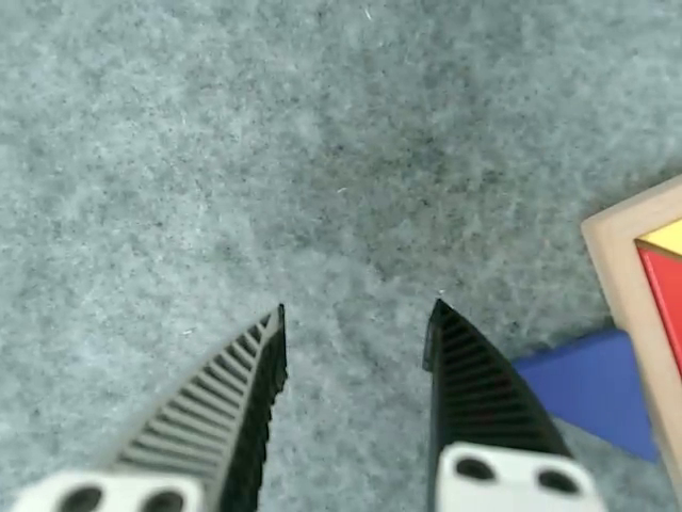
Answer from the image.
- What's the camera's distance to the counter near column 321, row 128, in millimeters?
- It's about 128 mm away.
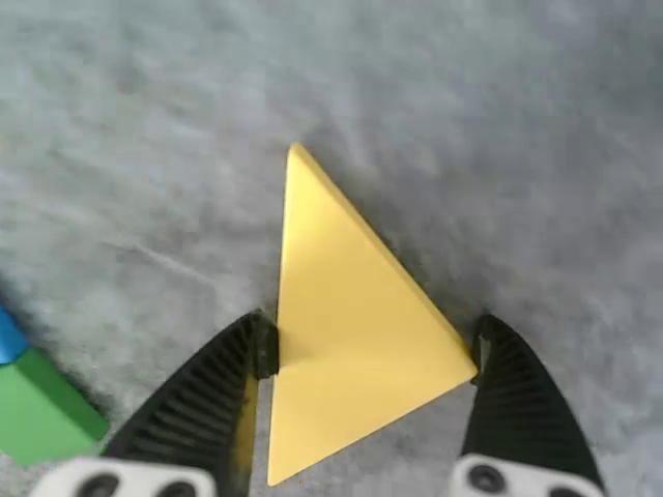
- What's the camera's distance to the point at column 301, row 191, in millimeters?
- It's about 104 mm away.
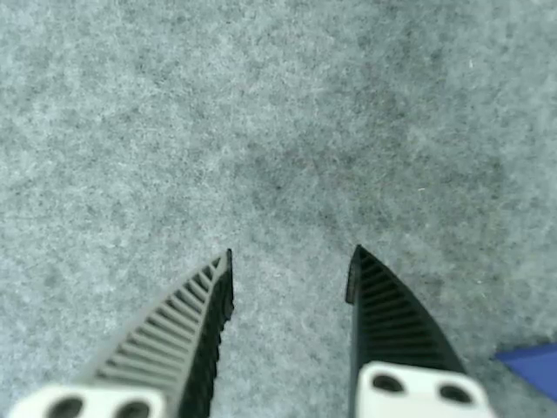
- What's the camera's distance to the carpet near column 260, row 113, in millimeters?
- It's about 166 mm away.
